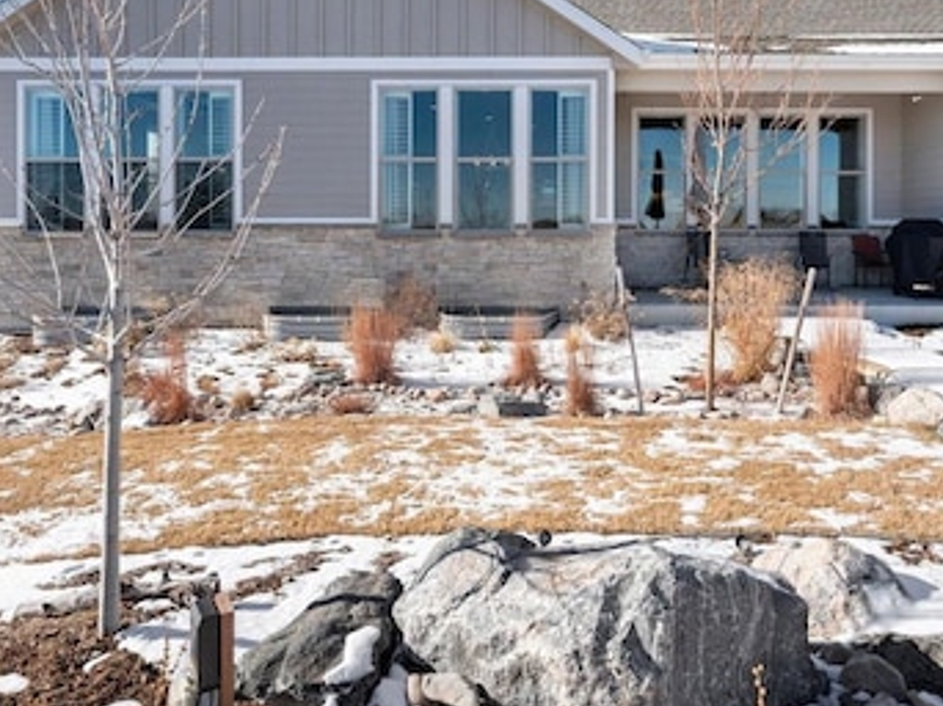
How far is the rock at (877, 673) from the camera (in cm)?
262.5
